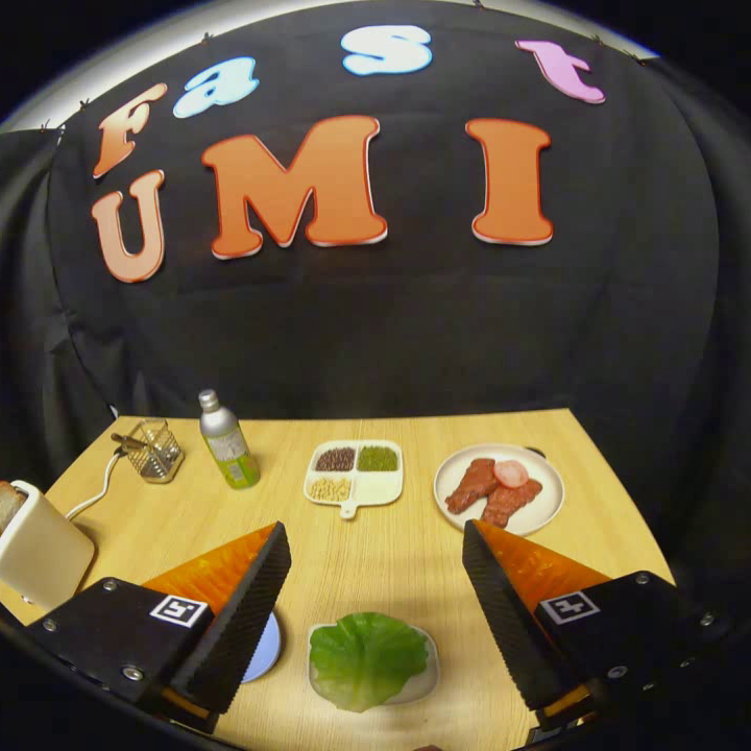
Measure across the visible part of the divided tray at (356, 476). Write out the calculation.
Real size ≈ 16.4 cm
Edges: (306, 479), (403, 479)
Size in the image = 403 - 306 = 97 px
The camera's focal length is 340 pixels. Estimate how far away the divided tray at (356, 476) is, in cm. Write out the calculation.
Distance = focal length * real size / size in the image = 340 * 16.4 / 97 = 57.5 cm
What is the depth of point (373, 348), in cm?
69.9
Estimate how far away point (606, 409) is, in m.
0.71
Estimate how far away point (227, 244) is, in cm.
59.5
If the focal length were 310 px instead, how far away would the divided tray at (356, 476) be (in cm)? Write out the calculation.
Distance = focal length * real size / size in the image = 310 * 16.4 / 97 = 52.4 cm
